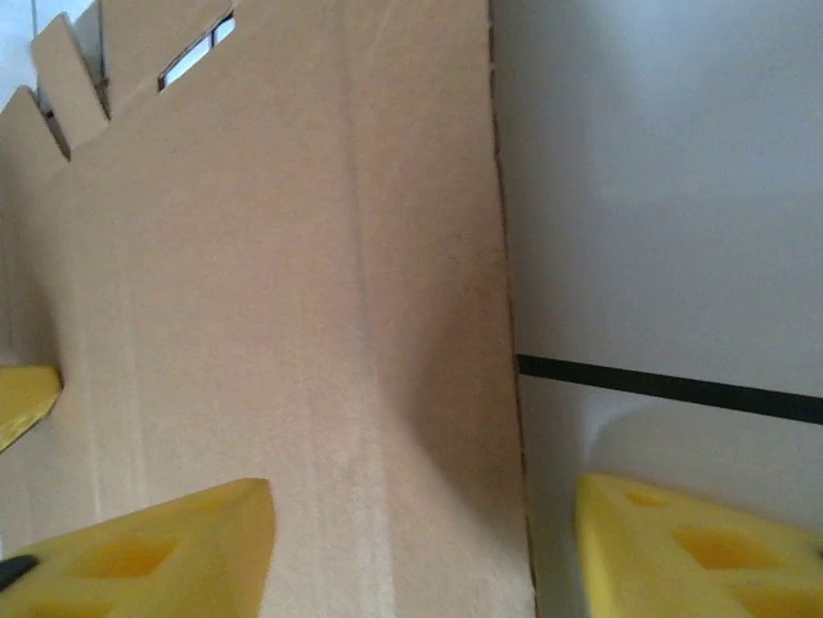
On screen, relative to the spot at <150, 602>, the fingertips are higher.
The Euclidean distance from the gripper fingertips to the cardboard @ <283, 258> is 0.085 m.
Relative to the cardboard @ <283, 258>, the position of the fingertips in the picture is lower.
